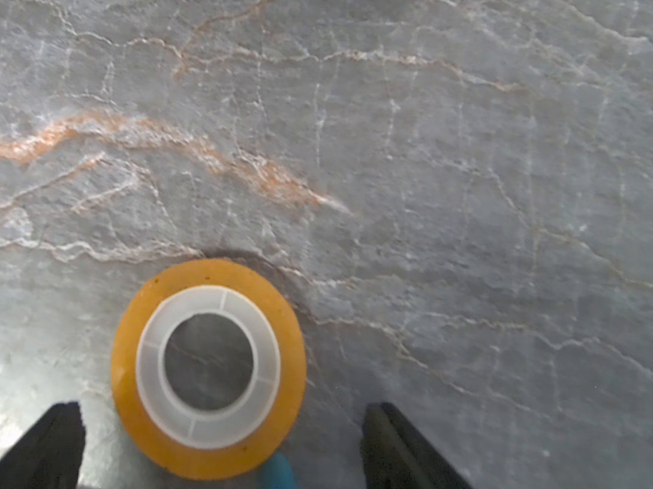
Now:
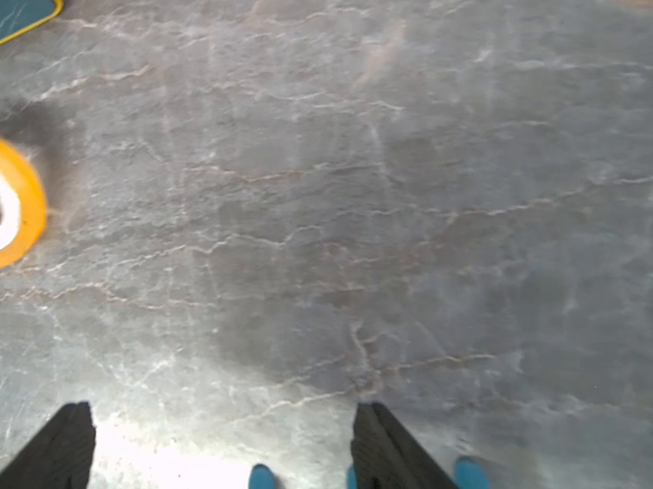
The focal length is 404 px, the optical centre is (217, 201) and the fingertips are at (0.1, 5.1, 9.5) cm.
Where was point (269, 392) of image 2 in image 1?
out of view
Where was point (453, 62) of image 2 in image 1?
out of view
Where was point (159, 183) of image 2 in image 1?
[504, 233]
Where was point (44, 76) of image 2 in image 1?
[369, 32]
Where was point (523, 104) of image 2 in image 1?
out of view
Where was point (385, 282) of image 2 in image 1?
out of view
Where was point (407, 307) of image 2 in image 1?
out of view
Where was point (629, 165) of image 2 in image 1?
out of view
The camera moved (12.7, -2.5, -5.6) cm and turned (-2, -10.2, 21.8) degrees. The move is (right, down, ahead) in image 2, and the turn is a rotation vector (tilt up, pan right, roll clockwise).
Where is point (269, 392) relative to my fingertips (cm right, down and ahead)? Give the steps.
Same point in image 1: out of view, so can't triangulate
Estimated depth ≈ 14.3 cm
Right of the camera ≈ 1.9 cm
Down from the camera ≈ 6.3 cm
Offset = (right, down, depth) - fingertips = (1.9, 6.3, 14.3) - (0.1, 5.1, 9.5) = (1.8, 1.2, 4.8) cm
Would closing now pinch that exact spot? no
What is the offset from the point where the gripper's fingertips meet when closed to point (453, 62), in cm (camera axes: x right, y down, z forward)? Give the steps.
Same point in image 1: out of view, so can't triangulate
Estimated depth ≈ 13.9 cm
Right of the camera ≈ 8.1 cm
Down from the camera ≈ -4.4 cm
Offset = (right, down, depth) - fingertips = (8.1, -4.4, 13.9) - (0.1, 5.1, 9.5) = (8.0, -9.5, 4.4) cm
Would closing now pinch that exact spot? no
